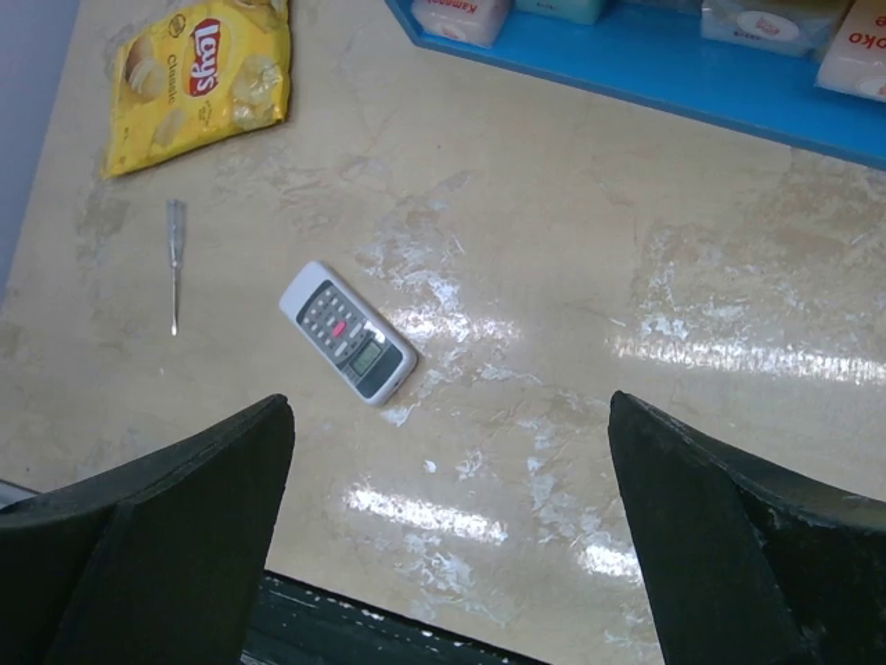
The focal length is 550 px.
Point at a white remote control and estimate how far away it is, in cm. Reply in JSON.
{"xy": [357, 342], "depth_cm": 42.2}
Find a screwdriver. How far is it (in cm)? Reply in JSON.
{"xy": [173, 207], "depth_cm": 55.1}
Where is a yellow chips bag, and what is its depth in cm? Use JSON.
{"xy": [201, 79], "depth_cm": 53.3}
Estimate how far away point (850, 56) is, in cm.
28.2
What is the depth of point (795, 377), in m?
0.323
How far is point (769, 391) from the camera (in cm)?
32.7
